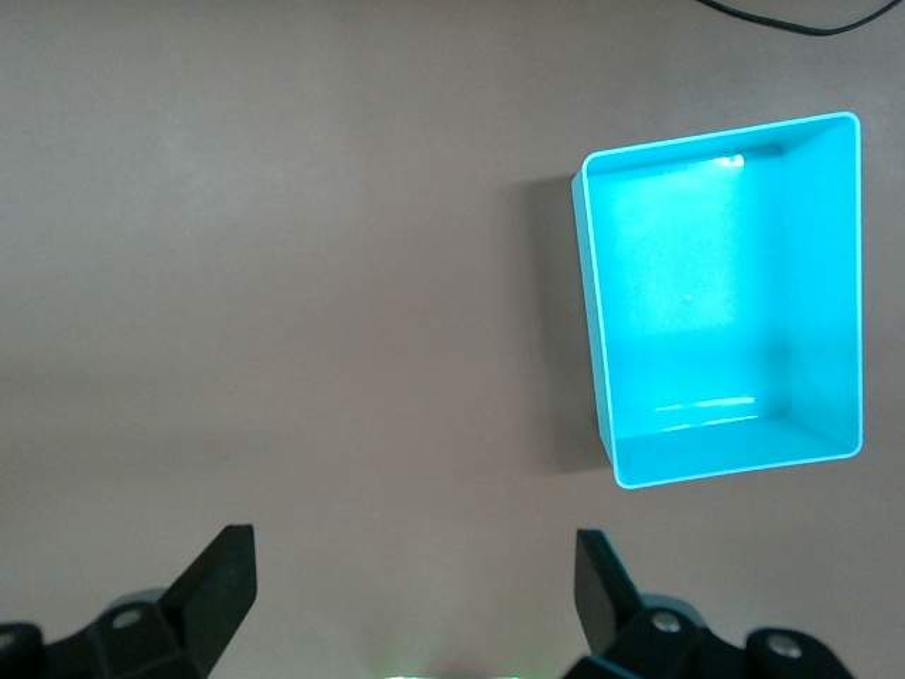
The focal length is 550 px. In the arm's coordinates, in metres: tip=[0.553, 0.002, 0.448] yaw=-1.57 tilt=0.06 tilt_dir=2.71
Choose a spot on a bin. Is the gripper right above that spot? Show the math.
Bin: pixel (594, 326)
Going straight down, the gripper lands at: (452, 325)
Error right in the picture ≈ 0.142 m
Error up in the picture ≈ 0.007 m
Picture right, in the arm's axes = (cos(yaw), sin(yaw)) = (cos(-1.57), sin(-1.57)) = (0.001, -1.000)
Picture up, in the arm's axes = (-sin(yaw), cos(yaw)) = (1.000, 0.001)
Move = error right × picture right + error up × picture up = 0.142 × (0.001, -1.000) + 0.007 × (1.000, 0.001) = (0.007, -0.142) m
Target = tip + move = (0.553, 0.002) + (0.007, -0.142) = (0.560, -0.140) m
Distance to move = √(0.007² + (-0.142)²) = 0.142 m
Lined up (within 0.02 m)? 0.142 ≥ 0.02, so no
